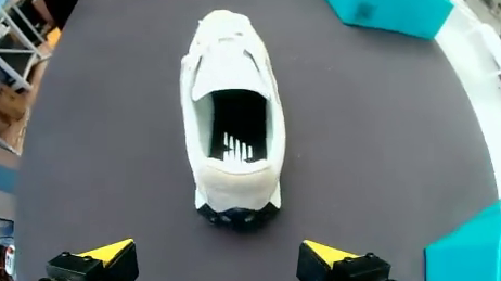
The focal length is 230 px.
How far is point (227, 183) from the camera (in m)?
0.154
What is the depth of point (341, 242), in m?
0.228
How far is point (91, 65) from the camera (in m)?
0.351
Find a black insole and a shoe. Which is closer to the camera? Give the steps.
Black insole: at (240, 112), depth ≈ 24.6 cm
Shoe: at (226, 78), depth ≈ 18.4 cm
Depths: 18.4 < 24.6
Closer: shoe
